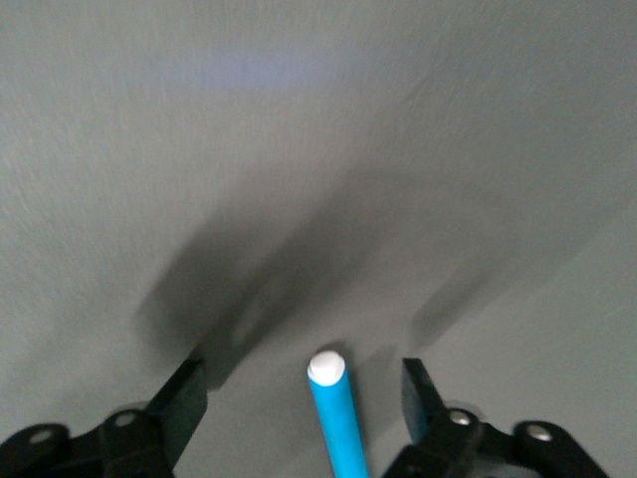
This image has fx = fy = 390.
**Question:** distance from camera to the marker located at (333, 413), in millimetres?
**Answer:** 163 mm

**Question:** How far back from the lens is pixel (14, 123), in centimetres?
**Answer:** 10.7 cm

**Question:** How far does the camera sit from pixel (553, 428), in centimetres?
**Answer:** 9.9 cm

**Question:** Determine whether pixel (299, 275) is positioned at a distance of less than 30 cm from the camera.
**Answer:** yes

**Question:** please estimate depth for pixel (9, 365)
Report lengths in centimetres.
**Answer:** 13.3 cm

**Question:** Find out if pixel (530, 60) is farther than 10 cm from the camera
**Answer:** yes

